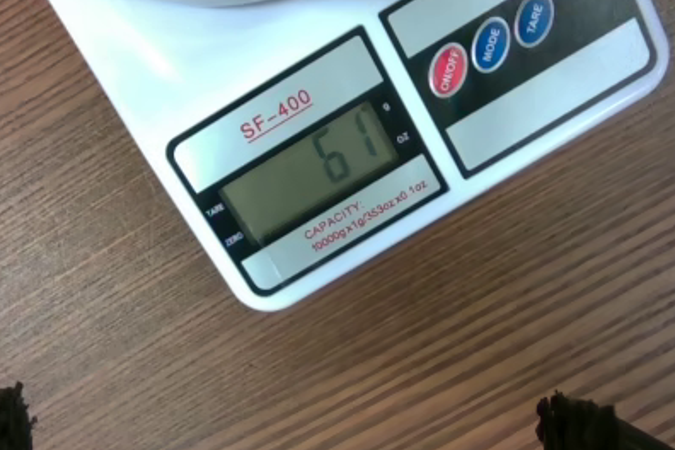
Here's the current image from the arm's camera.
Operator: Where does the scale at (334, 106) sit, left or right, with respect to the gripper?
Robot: right
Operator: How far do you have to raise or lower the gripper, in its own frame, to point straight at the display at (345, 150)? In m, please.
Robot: 0.021 m up
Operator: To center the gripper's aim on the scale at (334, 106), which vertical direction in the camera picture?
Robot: up
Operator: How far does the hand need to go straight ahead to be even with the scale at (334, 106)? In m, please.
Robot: about 0.090 m
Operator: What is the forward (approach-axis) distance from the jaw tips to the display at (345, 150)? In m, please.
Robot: about 0.086 m
